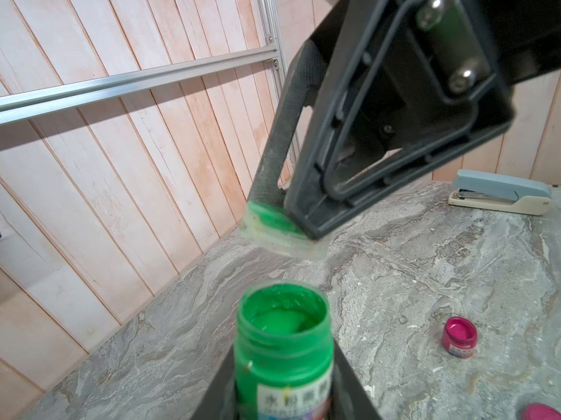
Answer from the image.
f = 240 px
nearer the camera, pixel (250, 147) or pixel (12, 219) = Pixel (12, 219).
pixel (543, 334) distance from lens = 270 millimeters.
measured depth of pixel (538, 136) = 500 millimeters.
